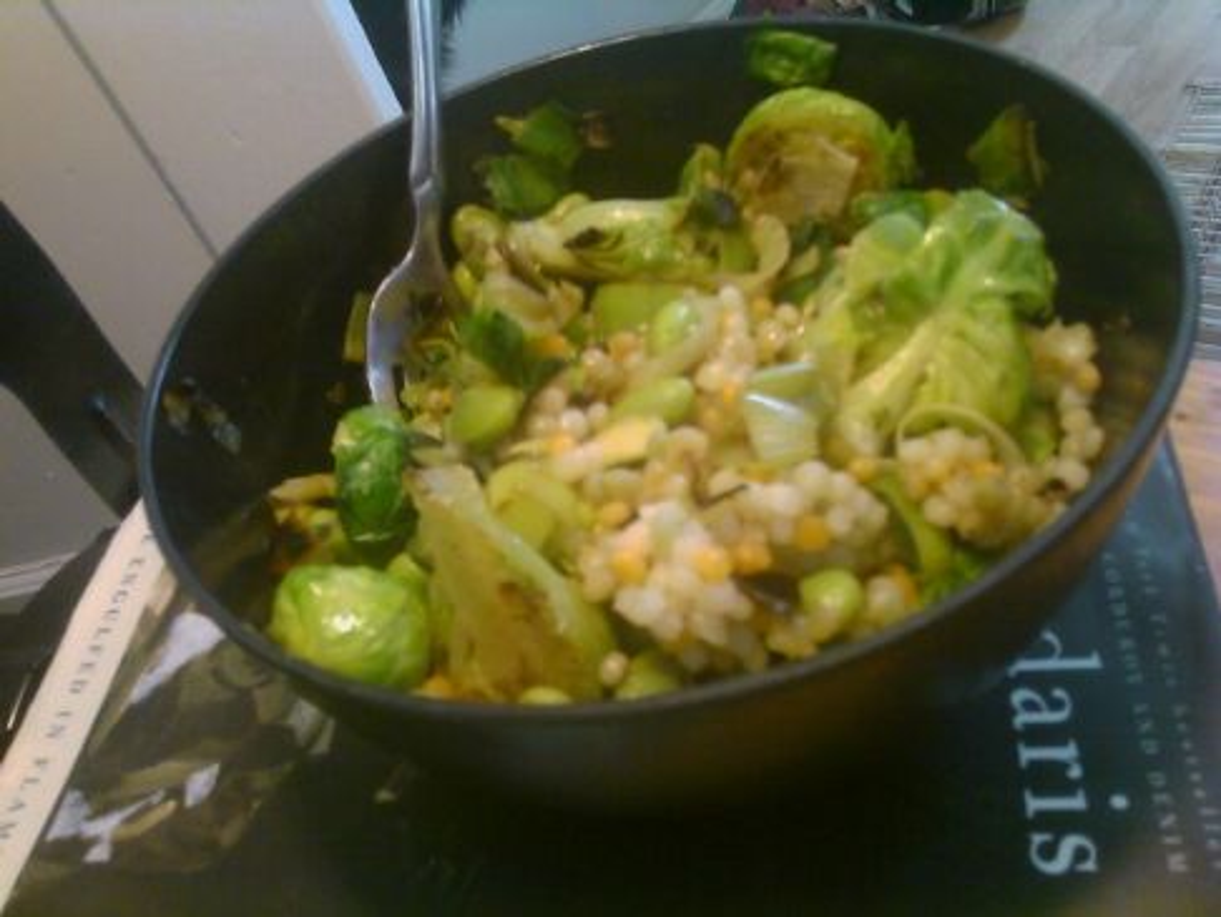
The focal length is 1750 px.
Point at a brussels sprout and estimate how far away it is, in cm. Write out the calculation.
Location: (930, 322)
Opposite edges: (830, 448), (1023, 217)
Size in pixels = √((1023 − 830)² + (448 − 217)²) = 301 px
Physical size ≈ 4.5 cm
Depth = focal length × physical size / size in pixels = 1750 × 4.5 / 301 = 26.2 cm
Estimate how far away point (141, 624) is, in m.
0.324
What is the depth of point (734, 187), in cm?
30.3
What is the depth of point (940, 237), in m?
0.268
